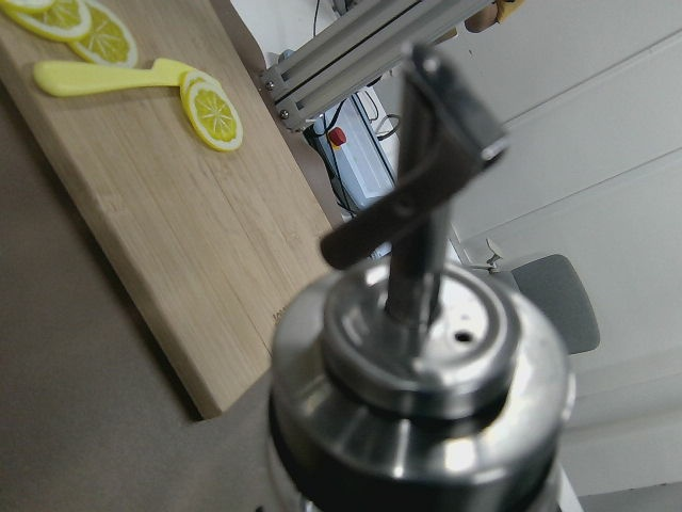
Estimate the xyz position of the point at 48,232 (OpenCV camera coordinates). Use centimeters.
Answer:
(-16.0, -1.2, 26.8)

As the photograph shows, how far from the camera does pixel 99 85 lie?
0.306 m

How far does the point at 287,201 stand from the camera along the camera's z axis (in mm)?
448

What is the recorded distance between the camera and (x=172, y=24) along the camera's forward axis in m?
0.407

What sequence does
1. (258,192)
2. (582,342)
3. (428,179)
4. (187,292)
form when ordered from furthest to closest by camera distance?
(582,342), (258,192), (187,292), (428,179)

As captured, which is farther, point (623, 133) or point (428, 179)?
point (623, 133)

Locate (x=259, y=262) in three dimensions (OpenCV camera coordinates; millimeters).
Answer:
(-64, 7, 381)

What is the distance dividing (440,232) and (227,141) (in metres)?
0.305

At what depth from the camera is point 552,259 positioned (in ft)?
7.131

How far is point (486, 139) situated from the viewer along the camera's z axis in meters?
0.111

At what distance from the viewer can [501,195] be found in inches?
90.53

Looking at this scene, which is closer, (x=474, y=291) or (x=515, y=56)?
(x=474, y=291)

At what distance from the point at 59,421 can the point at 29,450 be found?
1.8cm

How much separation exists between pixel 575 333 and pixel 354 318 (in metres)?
2.132

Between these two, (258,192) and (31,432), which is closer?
(31,432)

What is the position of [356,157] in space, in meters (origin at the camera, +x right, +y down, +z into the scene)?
(0.025, -0.169, 0.858)

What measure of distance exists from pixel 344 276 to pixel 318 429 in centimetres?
4.7

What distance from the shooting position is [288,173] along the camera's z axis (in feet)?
1.532

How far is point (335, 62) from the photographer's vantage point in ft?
1.594

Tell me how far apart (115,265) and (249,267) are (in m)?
0.103

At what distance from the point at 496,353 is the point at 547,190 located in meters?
2.279

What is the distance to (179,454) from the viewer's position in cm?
28.2

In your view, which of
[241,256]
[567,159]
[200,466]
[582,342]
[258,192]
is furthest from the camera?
[567,159]
